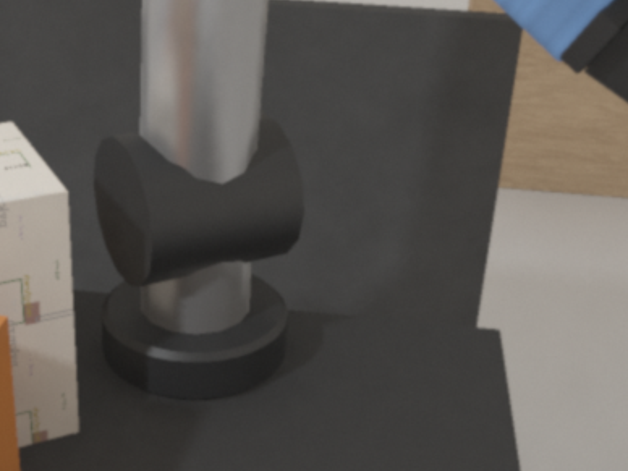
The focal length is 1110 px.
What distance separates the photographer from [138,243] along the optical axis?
0.645m

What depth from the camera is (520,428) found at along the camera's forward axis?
1692 mm

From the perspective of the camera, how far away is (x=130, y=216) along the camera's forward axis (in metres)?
0.648

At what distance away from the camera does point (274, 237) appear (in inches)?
26.51

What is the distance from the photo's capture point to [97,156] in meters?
0.677

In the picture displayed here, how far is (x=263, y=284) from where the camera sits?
74.8 cm

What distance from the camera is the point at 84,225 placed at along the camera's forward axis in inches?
38.94

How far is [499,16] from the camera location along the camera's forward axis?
887 mm
